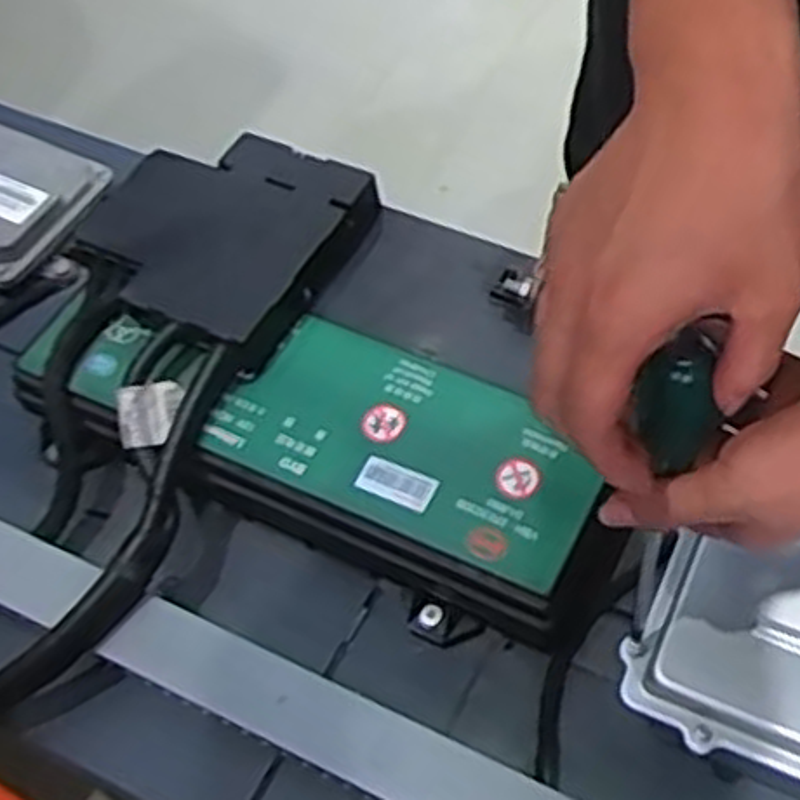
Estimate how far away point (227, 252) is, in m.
0.654
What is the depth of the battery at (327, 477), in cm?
64.6
